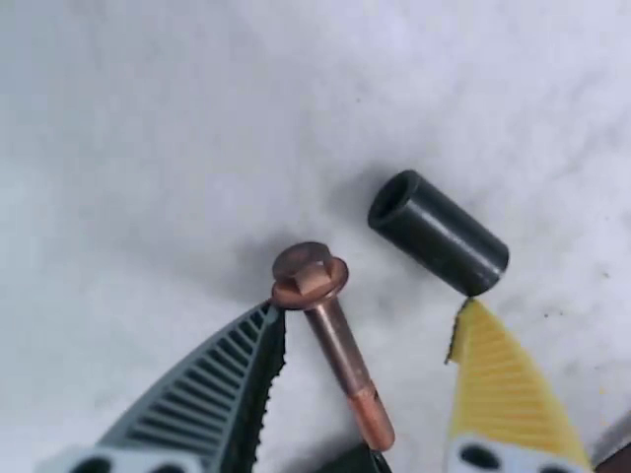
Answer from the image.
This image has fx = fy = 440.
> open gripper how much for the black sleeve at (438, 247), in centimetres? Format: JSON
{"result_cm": 1.8}
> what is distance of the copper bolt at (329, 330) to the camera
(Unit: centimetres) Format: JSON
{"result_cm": 11.9}
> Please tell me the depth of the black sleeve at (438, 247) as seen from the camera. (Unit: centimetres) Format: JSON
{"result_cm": 11.5}
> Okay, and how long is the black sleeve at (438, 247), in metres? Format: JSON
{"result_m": 0.040}
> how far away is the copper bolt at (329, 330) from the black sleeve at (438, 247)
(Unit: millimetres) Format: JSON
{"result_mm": 36}
